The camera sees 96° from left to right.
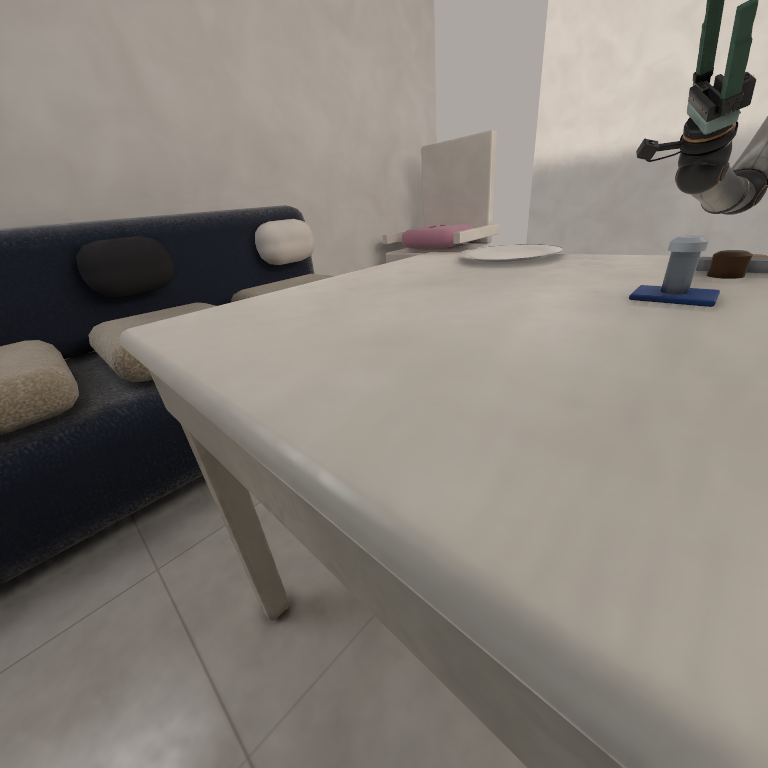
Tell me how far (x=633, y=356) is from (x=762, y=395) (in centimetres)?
8.5

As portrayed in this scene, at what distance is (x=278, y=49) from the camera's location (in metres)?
2.170

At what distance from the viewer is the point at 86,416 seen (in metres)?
1.098

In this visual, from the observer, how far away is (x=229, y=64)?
2.007 metres

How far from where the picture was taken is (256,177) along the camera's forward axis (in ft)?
7.457

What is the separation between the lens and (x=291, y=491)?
29.8cm

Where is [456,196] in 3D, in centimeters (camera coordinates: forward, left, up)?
(296.0, -62.4, 161.4)

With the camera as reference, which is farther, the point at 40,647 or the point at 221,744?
the point at 40,647

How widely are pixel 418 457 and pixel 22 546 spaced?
1398 mm

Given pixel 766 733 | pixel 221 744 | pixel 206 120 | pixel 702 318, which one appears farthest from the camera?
pixel 206 120

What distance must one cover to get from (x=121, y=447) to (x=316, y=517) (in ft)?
3.804

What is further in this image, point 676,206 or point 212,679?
point 676,206

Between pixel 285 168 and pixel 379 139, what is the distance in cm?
98.8

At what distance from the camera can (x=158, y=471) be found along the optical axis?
3.989ft

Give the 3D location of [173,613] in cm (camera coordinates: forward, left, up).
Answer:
(92.6, 56.7, -61.8)

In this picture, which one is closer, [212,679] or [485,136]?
[212,679]

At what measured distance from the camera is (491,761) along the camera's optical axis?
0.630 metres

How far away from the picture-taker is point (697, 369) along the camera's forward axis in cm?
27.4

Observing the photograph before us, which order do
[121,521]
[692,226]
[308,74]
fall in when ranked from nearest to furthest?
[121,521] < [308,74] < [692,226]

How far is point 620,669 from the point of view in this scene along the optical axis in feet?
0.365

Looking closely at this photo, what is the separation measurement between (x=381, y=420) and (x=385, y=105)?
3.489 meters

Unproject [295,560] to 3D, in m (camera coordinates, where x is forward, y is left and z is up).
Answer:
(1.034, 0.266, -0.531)

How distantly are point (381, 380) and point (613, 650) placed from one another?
0.228 metres
